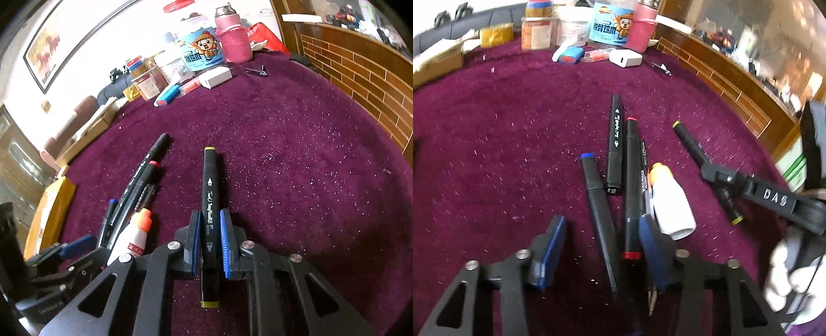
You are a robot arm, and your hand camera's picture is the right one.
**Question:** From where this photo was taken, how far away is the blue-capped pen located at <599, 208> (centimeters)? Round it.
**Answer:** 13 centimeters.

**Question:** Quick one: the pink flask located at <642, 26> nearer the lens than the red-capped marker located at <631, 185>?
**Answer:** Nope.

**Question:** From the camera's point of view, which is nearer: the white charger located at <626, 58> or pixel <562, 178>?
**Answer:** Pixel <562, 178>.

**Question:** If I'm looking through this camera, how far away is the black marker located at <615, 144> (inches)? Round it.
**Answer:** 7 inches.

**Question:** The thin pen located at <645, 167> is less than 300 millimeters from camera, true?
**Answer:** Yep.

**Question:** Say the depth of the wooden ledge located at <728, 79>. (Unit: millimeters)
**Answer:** 732 millimeters.

